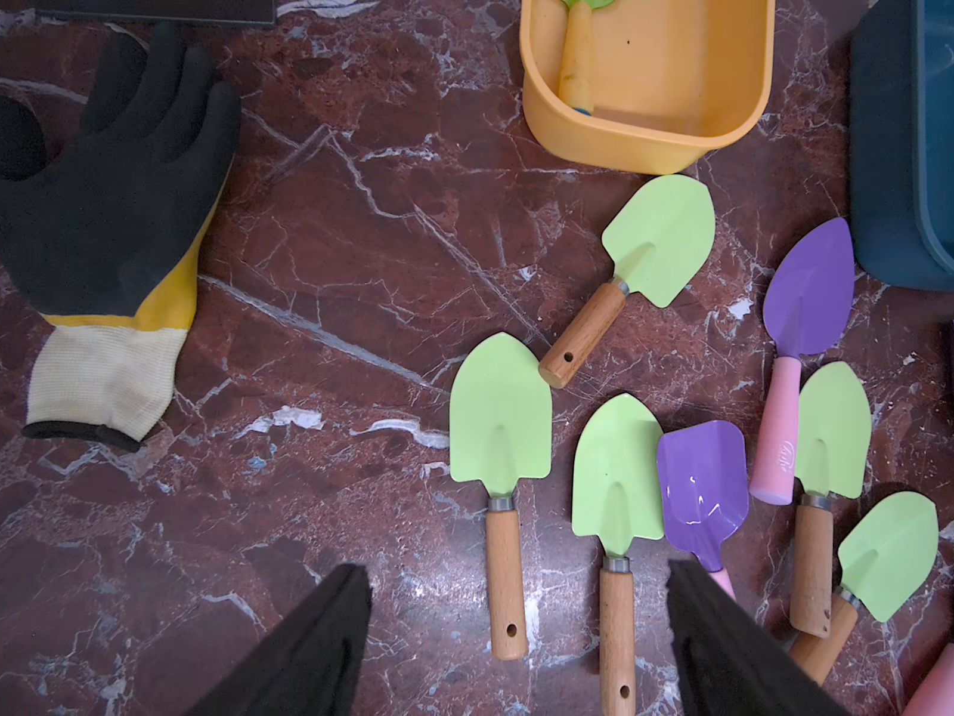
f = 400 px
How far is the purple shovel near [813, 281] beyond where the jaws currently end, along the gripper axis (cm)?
24.6

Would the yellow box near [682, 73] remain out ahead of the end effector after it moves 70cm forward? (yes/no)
No.

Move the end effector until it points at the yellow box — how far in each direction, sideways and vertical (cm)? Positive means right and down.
[13.3, -13.2]

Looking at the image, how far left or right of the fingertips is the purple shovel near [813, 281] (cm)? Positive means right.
23.8

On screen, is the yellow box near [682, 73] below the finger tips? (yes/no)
No.

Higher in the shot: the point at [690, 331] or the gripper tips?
The point at [690, 331].

